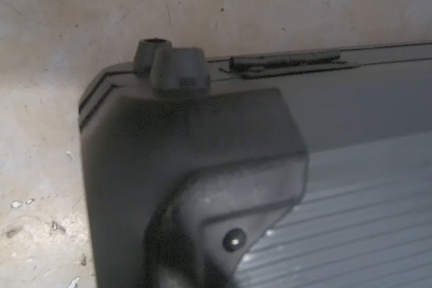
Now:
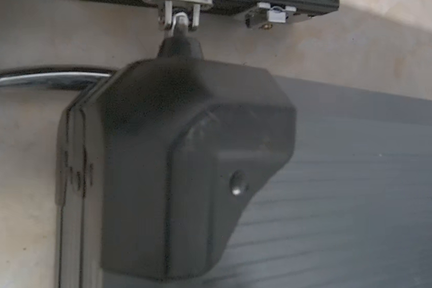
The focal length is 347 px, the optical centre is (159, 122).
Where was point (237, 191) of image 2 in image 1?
moved
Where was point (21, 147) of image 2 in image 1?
out of view
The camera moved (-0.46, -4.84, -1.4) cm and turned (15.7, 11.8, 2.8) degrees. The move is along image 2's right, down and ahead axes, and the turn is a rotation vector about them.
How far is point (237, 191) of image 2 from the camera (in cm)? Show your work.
In image 1: it moved, so can't triangulate
Depth ≈ 7.3 cm
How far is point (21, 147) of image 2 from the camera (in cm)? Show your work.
In image 1: out of view, so can't triangulate
Depth ≈ 15.1 cm
